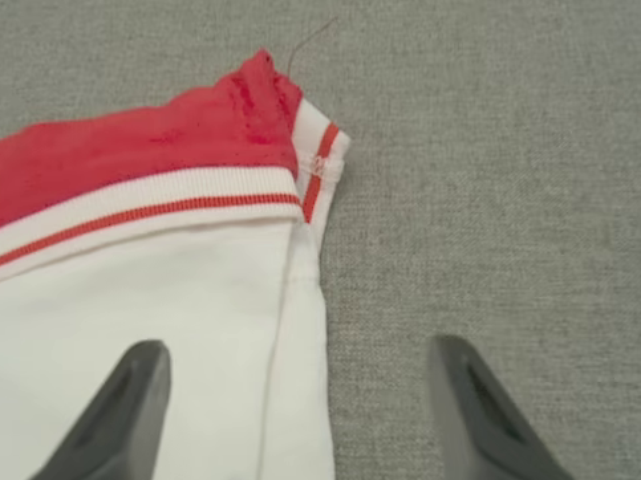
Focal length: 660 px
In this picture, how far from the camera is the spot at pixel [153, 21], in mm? 250 mm.
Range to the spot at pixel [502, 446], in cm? 8.4 cm.
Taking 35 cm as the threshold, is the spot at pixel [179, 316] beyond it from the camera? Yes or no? No.
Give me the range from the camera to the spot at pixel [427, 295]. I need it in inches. 6.8 in.
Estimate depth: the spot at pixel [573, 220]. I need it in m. 0.184 m.
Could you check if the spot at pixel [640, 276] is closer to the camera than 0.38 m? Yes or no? Yes.
